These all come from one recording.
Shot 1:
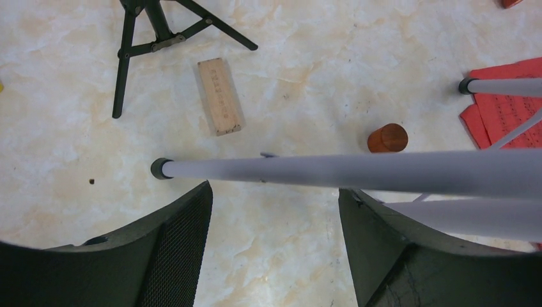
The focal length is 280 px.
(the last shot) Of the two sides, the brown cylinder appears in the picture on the right.
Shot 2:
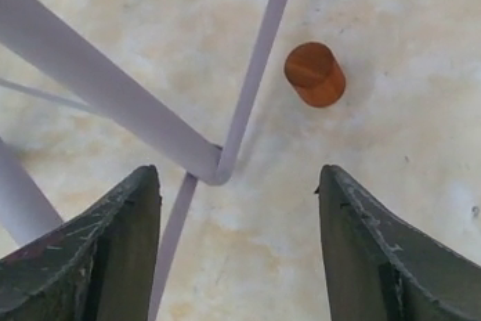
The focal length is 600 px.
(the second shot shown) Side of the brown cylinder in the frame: right.
